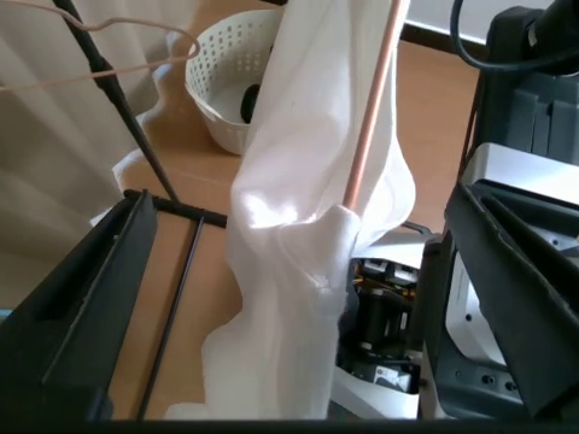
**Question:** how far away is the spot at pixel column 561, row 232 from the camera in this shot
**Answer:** 49.3 cm

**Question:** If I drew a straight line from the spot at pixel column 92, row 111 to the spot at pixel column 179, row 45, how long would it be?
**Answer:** 61.0 cm

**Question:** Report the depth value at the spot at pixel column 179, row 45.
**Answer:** 153.5 cm

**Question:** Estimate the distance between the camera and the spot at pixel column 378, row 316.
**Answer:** 118.6 cm

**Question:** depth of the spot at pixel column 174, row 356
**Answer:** 128.1 cm

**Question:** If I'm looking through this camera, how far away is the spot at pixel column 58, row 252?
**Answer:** 107.0 cm

